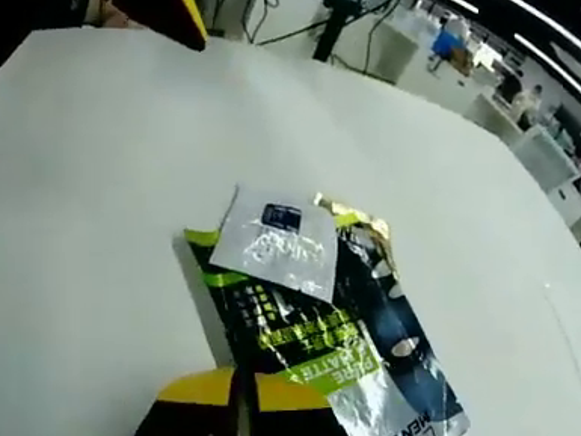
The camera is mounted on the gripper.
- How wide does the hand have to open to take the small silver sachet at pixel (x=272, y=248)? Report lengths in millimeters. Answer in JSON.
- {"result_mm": 64}
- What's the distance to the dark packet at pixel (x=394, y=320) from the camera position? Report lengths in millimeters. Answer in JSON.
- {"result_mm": 157}
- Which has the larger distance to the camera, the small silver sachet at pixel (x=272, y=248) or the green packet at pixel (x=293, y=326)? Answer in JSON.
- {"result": "small silver sachet"}
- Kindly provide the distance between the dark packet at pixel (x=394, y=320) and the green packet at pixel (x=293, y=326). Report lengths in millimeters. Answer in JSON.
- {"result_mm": 63}
